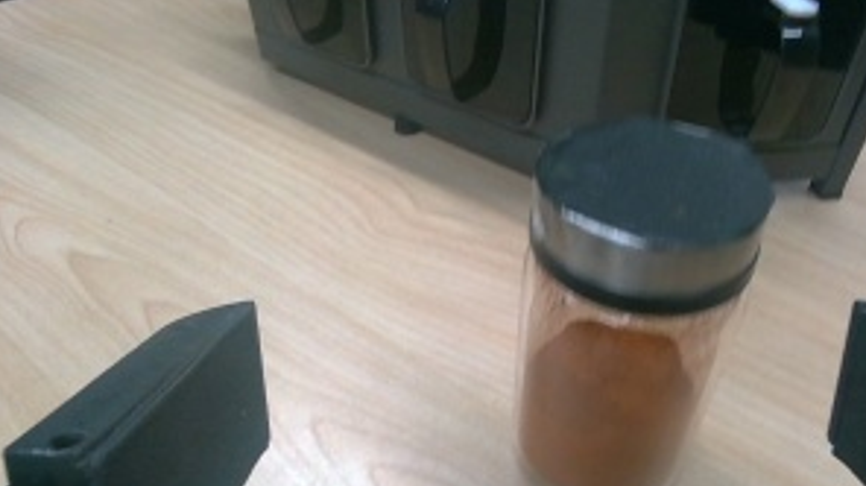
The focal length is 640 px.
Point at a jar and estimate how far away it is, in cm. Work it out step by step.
Position in the image: (650, 188)
Edge pixels: (525, 287), (720, 336)
Span in the image = √((720 - 525)² + (336 - 287)²) = 201 px
Real span ≈ 4.8 cm
Distance = focal length · real span / span in the image = 640 · 4.8 / 201 = 15.3 cm
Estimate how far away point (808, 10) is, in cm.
23.7
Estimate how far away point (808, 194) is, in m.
0.333
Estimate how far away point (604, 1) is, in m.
0.251
